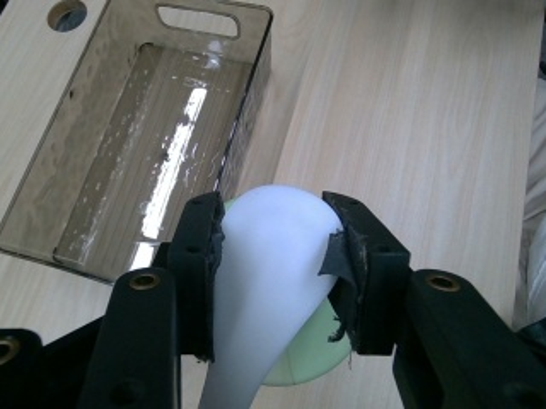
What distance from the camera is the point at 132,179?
0.355 m

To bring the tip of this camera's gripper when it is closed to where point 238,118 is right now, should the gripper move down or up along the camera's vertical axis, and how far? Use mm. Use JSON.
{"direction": "up", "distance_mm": 76}

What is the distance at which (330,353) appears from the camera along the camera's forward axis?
0.128 meters

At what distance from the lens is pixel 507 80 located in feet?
1.278

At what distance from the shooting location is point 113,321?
59 mm

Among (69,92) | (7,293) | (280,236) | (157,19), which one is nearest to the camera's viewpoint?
(280,236)

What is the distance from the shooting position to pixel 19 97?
1.266ft

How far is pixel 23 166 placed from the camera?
36.2cm

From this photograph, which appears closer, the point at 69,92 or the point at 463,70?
the point at 69,92

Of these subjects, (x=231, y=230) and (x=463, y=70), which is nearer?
(x=231, y=230)

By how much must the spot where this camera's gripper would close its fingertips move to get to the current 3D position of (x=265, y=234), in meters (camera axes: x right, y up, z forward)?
(-0.001, 0.000, -0.017)

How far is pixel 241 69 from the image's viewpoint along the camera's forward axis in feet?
1.284

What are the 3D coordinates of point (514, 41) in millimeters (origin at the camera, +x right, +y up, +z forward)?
(247, 168, 403)

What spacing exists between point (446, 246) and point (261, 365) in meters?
0.292

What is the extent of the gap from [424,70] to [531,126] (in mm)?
113

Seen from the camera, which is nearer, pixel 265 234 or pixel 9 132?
pixel 265 234

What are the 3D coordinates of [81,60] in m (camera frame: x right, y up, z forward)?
(-0.167, 0.126, 0.308)

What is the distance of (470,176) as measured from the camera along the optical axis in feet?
1.178

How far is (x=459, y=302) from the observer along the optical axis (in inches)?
2.73

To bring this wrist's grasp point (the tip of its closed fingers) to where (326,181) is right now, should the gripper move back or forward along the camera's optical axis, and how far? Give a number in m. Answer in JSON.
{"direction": "forward", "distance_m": 0.241}

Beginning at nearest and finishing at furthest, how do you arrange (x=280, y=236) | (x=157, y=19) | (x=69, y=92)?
(x=280, y=236), (x=69, y=92), (x=157, y=19)

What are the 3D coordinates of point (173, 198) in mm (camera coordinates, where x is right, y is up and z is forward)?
(-97, 6, 350)

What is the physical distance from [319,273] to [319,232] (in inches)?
0.44

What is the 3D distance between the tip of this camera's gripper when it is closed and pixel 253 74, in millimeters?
221

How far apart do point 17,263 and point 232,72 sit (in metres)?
0.288

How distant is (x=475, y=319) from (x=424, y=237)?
294mm

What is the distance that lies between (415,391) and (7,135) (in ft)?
1.468
